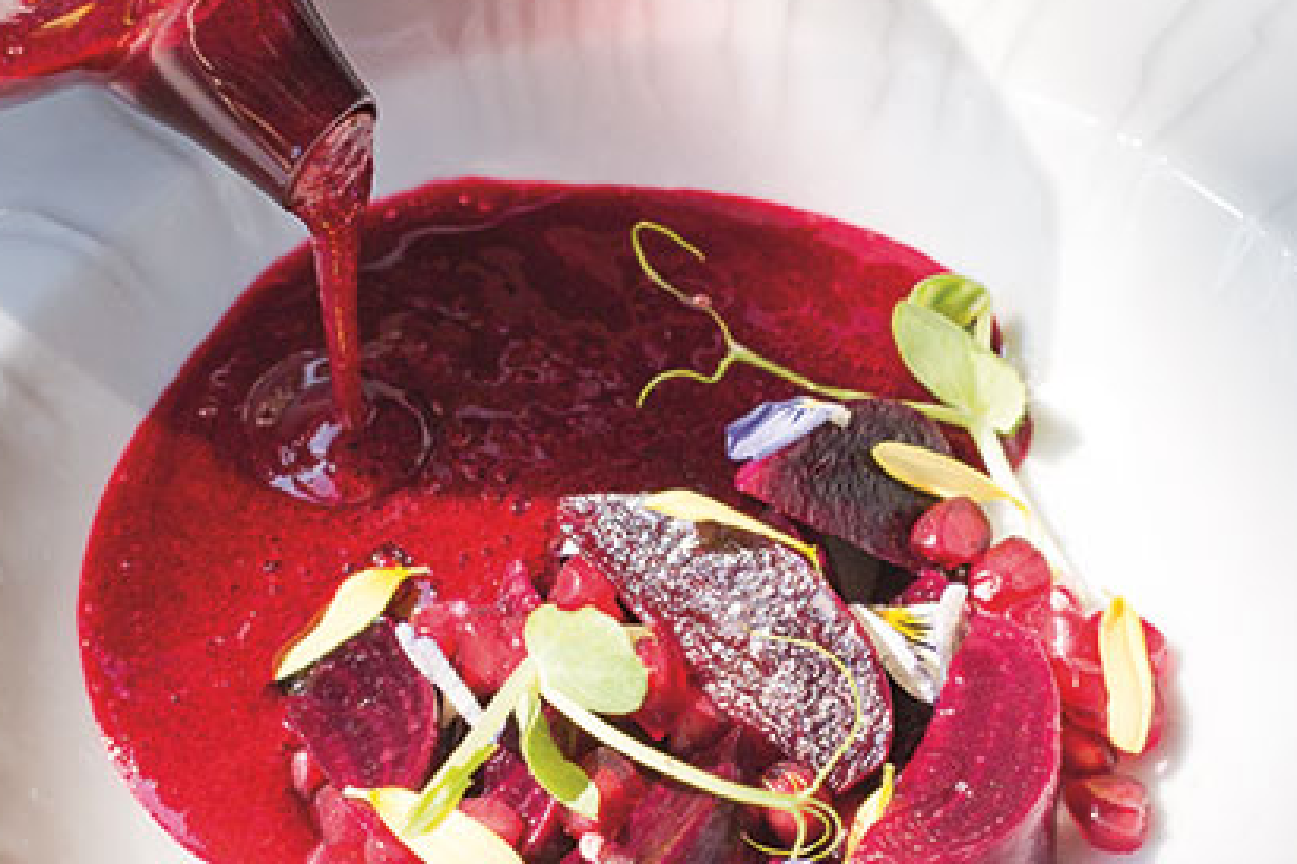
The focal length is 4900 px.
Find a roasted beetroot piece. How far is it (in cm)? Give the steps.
Pixel: (748, 628)
Opposite edges: (570, 495), (887, 748)
Size in pixels = √((887 − 570)² + (748 − 495)²) = 406 px
Physical size ≈ 4.0 cm
Depth = focal length × physical size ÷ size in pixels = 4900 × 4.0 ÷ 406 = 48.3 cm
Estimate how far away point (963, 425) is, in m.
0.522
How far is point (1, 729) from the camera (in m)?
0.487
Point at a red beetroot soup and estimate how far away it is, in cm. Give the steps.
Pixel: (428, 450)
Opposite edges: (86, 678), (805, 213)
Size in pixels = √((805 − 86)² + (678 − 213)²) = 856 px
Physical size ≈ 9.2 cm
Depth = focal length × physical size ÷ size in pixels = 4900 × 9.2 ÷ 856 = 52.7 cm
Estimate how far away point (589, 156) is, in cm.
54.3
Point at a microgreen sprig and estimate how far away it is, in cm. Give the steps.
Pixel: (719, 324)
Opposite edges: (627, 238), (868, 397)
Size in pixels = √((868 − 627)² + (397 − 238)²) = 289 px
Physical size ≈ 3.1 cm
Depth = focal length × physical size ÷ size in pixels = 4900 × 3.1 ÷ 289 = 52.6 cm
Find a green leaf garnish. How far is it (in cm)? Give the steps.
Pixel: (719, 783)
Opposite edges: (567, 713), (839, 833)
Size in pixels = √((839 − 567)² + (833 − 713)²) = 297 px
Physical size ≈ 2.9 cm
Depth = focal length × physical size ÷ size in pixels = 4900 × 2.9 ÷ 297 = 47.8 cm
